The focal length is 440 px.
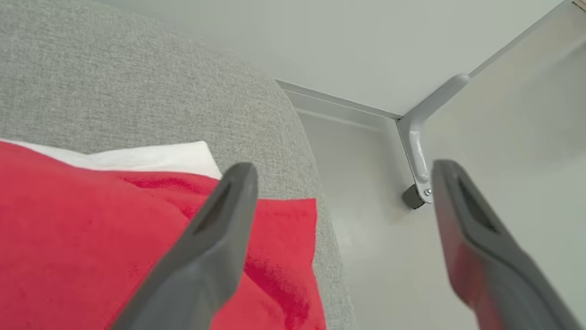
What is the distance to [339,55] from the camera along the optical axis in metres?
0.750

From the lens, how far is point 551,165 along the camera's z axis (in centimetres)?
152.4

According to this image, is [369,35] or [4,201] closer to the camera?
[4,201]

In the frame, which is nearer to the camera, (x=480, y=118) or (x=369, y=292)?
(x=369, y=292)

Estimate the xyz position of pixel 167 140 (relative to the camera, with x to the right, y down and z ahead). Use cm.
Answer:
(-6.7, -1.3, 24.4)

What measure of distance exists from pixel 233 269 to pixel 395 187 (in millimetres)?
919

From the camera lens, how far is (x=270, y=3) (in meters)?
0.635

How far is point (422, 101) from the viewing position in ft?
2.967

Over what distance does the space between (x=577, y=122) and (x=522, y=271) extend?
7.088 ft

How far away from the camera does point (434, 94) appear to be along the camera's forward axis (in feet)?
2.888

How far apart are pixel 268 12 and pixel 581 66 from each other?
90.53 inches

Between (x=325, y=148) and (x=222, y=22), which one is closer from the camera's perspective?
(x=222, y=22)

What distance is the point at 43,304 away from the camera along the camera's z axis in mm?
140

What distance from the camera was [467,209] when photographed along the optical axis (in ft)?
0.297

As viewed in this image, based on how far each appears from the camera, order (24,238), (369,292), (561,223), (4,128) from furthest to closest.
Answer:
(561,223) → (369,292) → (4,128) → (24,238)

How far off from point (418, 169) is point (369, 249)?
0.224m

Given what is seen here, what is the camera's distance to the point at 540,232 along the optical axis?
1.289 m

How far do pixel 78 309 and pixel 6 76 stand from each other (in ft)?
0.427

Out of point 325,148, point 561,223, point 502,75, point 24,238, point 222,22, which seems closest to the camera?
point 24,238

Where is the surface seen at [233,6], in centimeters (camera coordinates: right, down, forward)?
(-8.6, -22.8, 62.9)

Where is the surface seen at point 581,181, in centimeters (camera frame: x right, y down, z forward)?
(109.3, 6.7, 159.7)

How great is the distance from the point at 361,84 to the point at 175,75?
23.46 inches

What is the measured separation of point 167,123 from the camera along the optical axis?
25.1 centimetres
